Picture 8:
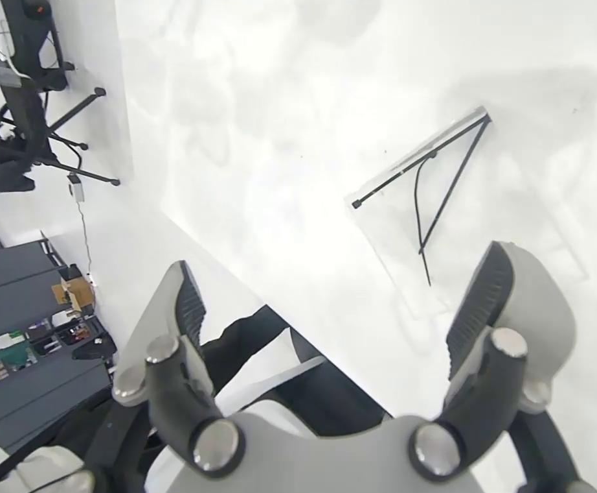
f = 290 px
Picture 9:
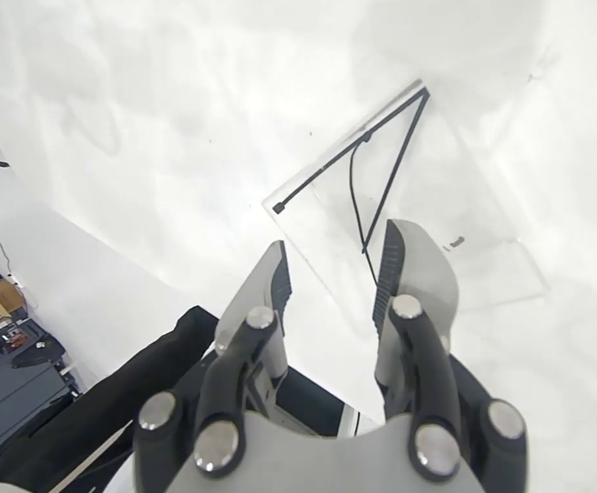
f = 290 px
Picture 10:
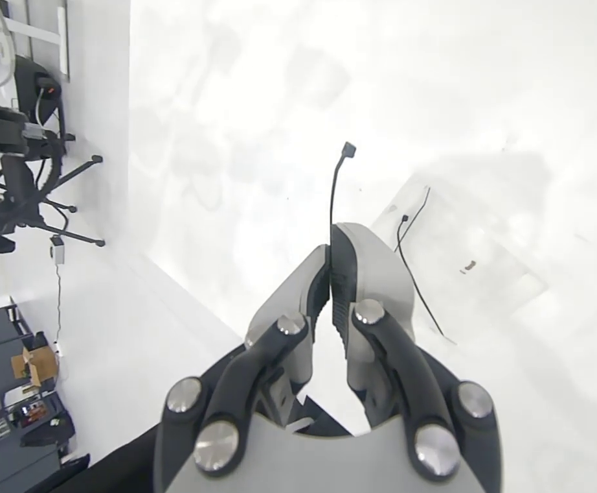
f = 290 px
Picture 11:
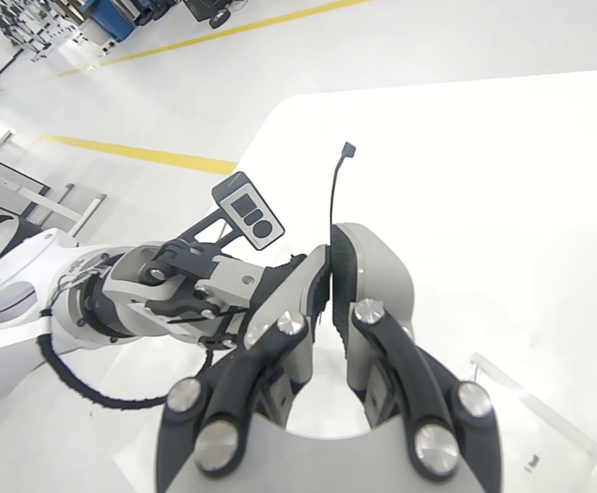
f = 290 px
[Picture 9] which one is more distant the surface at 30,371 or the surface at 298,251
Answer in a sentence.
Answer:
Looking at the surface at 30,371 and the surface at 298,251, the one further back is the surface at 30,371.
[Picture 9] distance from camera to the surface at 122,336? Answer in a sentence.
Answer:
From where the picture was taken, the surface at 122,336 is about 289.3 centimeters away.
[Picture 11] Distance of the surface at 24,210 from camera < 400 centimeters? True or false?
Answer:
True.
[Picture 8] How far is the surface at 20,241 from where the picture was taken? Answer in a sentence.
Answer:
The surface at 20,241 has a depth from the camera of 477.2 centimeters.
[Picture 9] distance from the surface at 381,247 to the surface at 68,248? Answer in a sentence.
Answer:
A string stretched from the surface at 381,247 to the surface at 68,248 would measure 295.8 centimeters.
